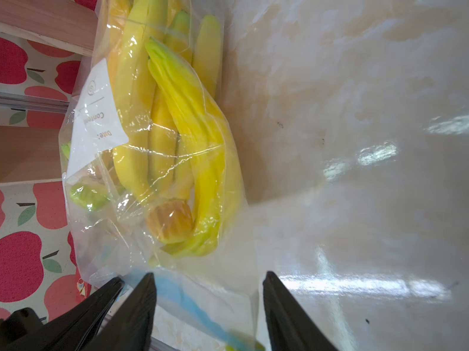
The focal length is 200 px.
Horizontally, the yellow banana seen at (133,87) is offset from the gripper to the left.
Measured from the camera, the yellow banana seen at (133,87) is 15 cm away.
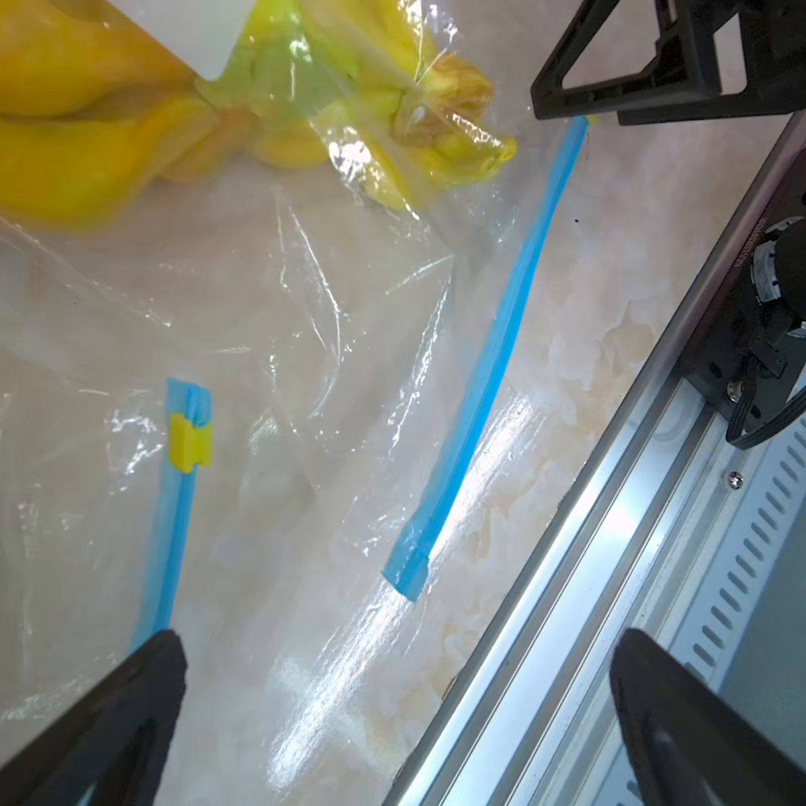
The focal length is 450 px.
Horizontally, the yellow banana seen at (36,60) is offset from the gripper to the left.
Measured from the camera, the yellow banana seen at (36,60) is 15 cm away.
